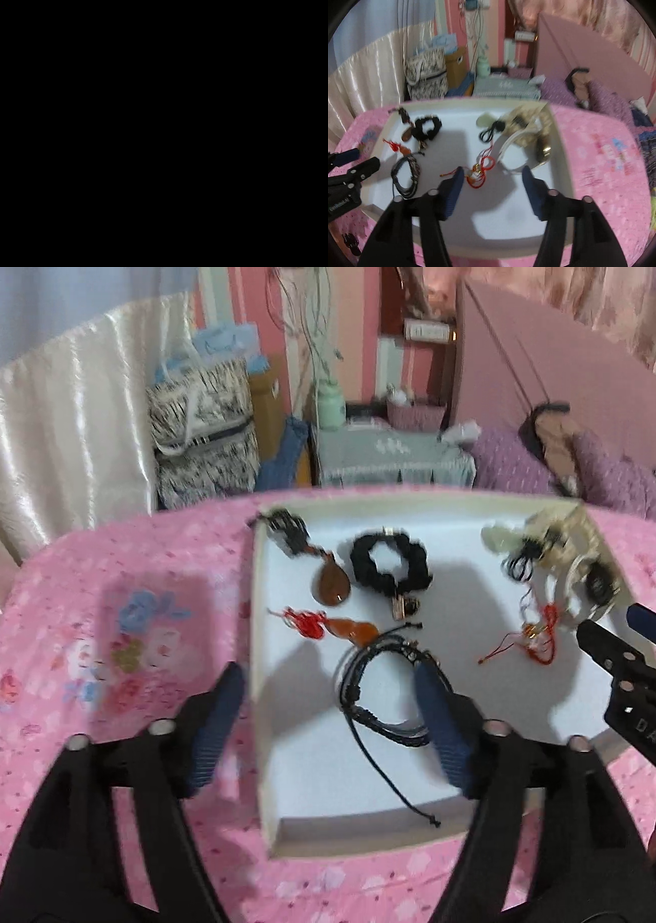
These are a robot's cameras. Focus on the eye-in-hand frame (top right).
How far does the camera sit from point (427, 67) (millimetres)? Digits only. 558
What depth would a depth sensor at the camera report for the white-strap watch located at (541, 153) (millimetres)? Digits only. 162
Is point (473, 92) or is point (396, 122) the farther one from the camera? point (473, 92)
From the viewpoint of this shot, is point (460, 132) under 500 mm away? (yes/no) Yes
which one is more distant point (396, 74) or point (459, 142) point (396, 74)
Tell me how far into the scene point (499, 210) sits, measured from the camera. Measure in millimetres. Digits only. 145
